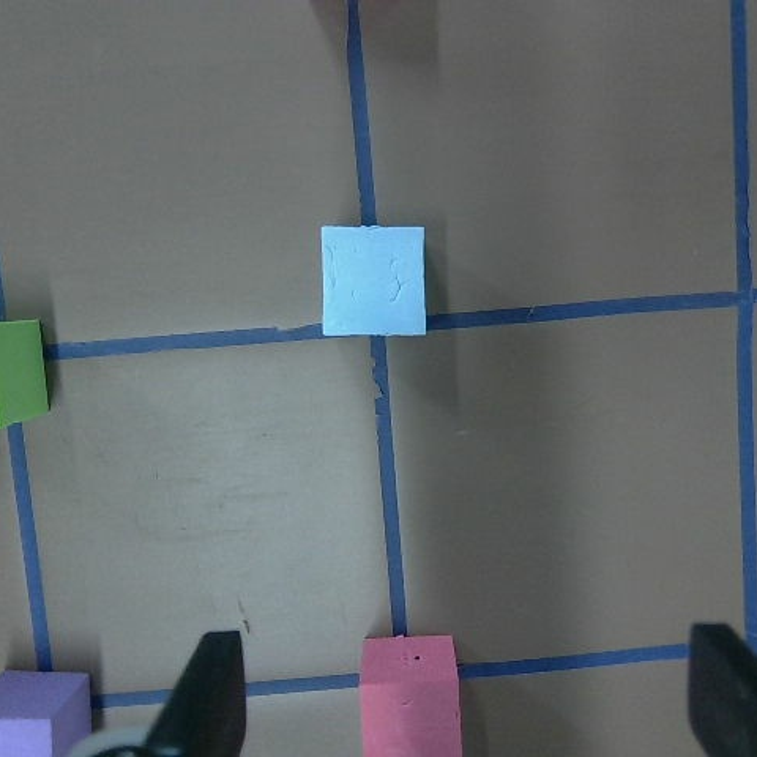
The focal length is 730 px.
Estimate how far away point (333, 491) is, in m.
0.48
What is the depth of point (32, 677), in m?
0.48
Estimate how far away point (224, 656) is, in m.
0.13
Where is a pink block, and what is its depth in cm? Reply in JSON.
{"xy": [409, 685], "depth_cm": 43.7}
